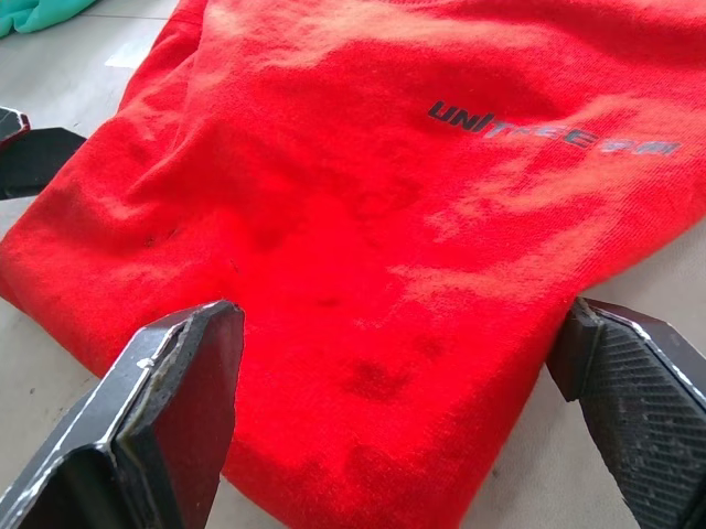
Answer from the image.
the point at column 256, row 174 range from camera (centimetres):
15
the shirt located at column 375, row 220 depth estimate (centimetres):
14
the point at column 652, row 386 depth (centimetres):
7
measured distance the shirt located at column 375, row 220 to the point at column 47, row 20 (centimetres):
33
range to the point at column 313, row 466 (centimetres):
10
d(the point at column 652, row 386, the point at column 186, row 239) (centimetres):
14
distance camera to the point at column 47, row 20 (centimetres):
31
